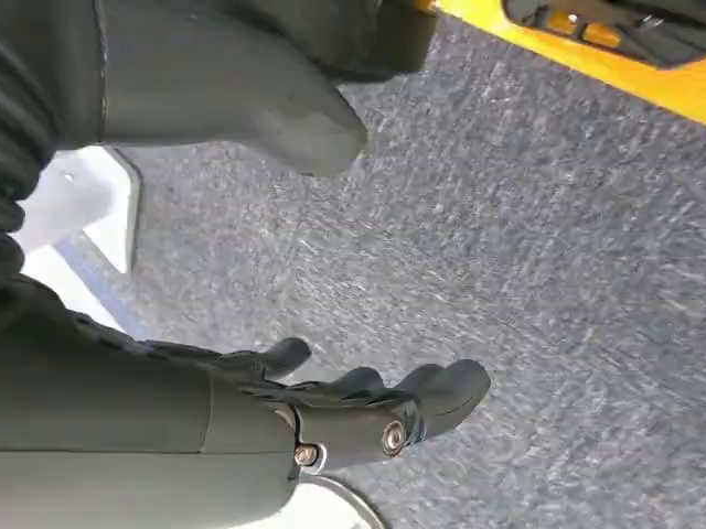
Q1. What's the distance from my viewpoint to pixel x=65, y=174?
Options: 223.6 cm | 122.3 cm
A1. 122.3 cm

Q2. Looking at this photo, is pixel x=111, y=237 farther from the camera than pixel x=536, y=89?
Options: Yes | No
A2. Yes

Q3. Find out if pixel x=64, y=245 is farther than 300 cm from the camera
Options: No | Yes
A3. No

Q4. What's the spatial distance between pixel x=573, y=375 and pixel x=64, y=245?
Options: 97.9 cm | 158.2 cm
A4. 158.2 cm

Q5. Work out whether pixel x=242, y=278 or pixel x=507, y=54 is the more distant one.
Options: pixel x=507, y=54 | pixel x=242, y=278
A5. pixel x=242, y=278

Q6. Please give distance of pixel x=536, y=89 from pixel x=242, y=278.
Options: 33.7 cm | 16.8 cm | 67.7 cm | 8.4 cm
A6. 67.7 cm

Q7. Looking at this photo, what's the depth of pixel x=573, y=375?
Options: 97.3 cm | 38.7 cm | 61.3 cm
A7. 61.3 cm

